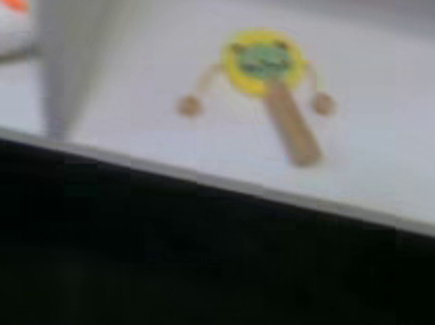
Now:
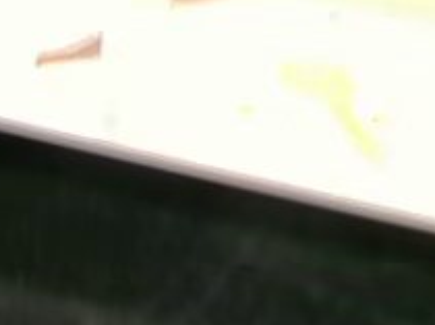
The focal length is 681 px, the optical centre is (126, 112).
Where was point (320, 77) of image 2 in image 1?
[265, 57]
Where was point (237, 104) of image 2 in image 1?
[181, 95]
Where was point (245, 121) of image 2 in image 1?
[187, 114]
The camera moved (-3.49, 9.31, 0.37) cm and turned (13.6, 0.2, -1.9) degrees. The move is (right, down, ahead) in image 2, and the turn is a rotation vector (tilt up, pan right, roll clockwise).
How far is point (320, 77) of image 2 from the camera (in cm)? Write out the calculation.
Match in image 1: (265, 57)
Lens distortion: small
Corrected for the turn = (265, 57) rotated by (-13.6, -0.2, 1.9) degrees = (263, 224)
Parallax in y = 224 - 77 = 147 px
Pixels from centre = 224 - 112 = 112 px
Depth = (focal length * move down - pixels from centre * move ahead) / parallax = (681 * 9.31 - 112 * 0.37) / 147 = (6340.11 - 41.44) / 147 = 6298.67 / 147 = 42.8 cm
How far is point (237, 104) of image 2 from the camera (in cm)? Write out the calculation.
Match in image 1: (181, 95)
Lens distortion: small
Corrected for the turn = (181, 95) rotated by (-13.6, -0.2, 1.9) degrees = (178, 261)
Parallax in y = 261 - 104 = 157 px
Pixels from centre = 261 - 112 = 149 px
Depth = (focal length * move down - pixels from centre * move ahead) / parallax = (681 * 9.31 - 149 * 0.37) / 157 = (6340.11 - 55.13) / 157 = 6284.98 / 157 = 40.0 cm
